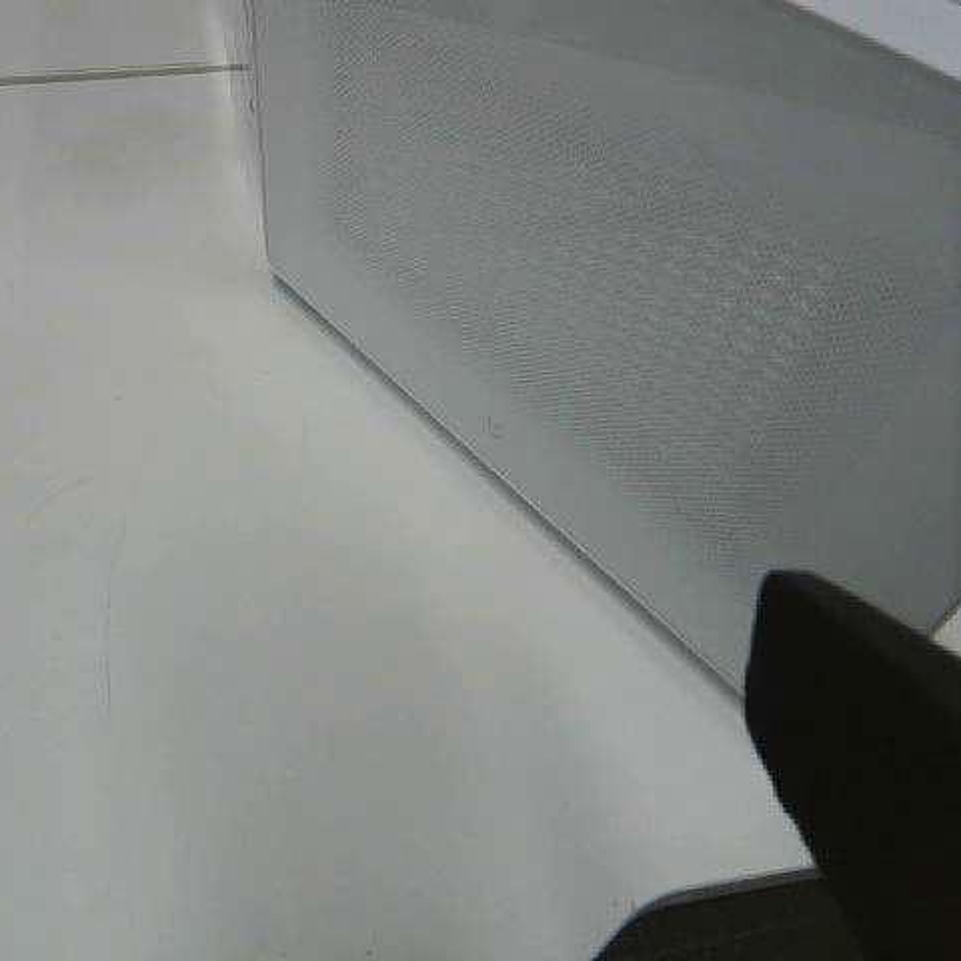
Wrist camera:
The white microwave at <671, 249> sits 29 centimeters from the camera.
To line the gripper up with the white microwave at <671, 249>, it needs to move 9 centimeters to the right.
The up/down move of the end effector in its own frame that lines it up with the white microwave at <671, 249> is 2 centimeters up.
